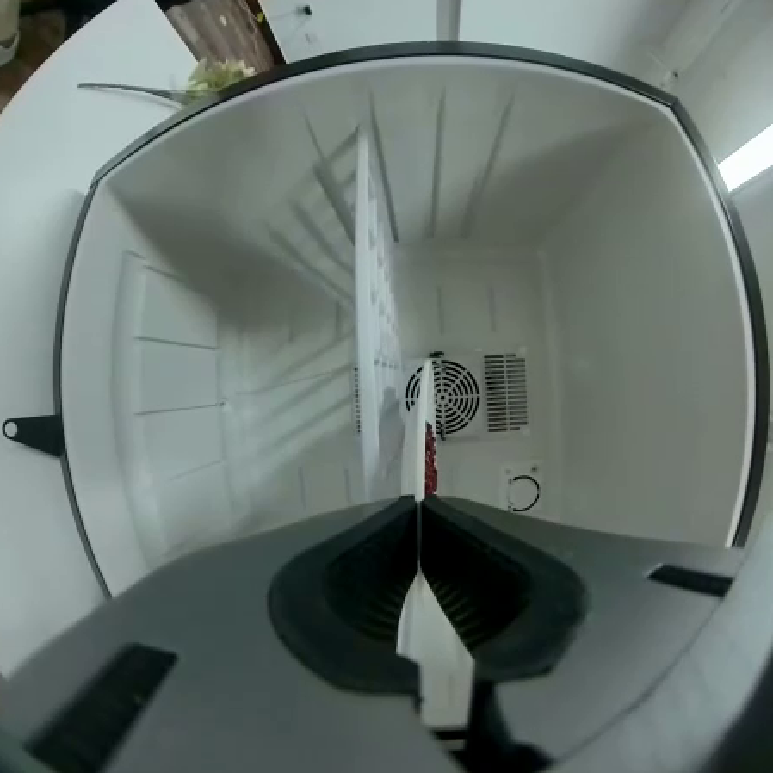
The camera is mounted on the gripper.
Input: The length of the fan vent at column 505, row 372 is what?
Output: Probably 8.4 centimetres.
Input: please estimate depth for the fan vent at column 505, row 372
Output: It's roughly 27.4 centimetres from the lens.
